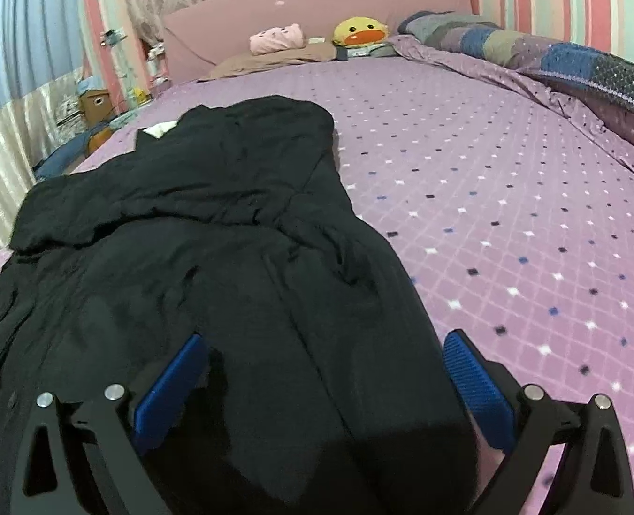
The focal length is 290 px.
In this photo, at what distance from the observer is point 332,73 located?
0.827 meters

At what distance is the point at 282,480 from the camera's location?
0.087 meters

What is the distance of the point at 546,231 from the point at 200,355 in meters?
0.282

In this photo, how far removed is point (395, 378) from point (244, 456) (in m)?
0.069

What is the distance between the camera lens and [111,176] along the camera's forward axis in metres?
0.259

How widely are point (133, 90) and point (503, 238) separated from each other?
2267mm

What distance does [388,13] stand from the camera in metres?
1.176

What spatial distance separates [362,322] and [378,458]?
64 millimetres

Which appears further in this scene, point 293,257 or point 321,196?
point 321,196

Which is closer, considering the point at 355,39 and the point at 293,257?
the point at 293,257

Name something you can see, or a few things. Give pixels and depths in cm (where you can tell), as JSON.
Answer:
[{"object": "pink pillow", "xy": [276, 40], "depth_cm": 120.5}, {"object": "bed cover", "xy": [534, 220], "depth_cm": 21.7}, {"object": "jacket", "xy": [191, 267], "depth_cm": 18.5}, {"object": "yellow duck plush", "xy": [360, 33], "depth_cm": 115.6}, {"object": "pink headboard", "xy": [323, 9], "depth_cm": 118.2}, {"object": "patchwork quilt", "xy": [581, 65]}]

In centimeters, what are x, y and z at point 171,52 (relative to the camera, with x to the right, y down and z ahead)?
(-92.5, -127.0, 131.0)

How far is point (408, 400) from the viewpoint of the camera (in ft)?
0.329

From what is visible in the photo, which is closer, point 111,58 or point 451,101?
point 451,101

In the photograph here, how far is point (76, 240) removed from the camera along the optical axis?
0.246m

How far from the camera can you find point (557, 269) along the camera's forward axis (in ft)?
0.568

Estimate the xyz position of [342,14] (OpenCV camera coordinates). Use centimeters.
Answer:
(13.8, -135.4, 119.5)

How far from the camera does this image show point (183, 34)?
1.238 metres
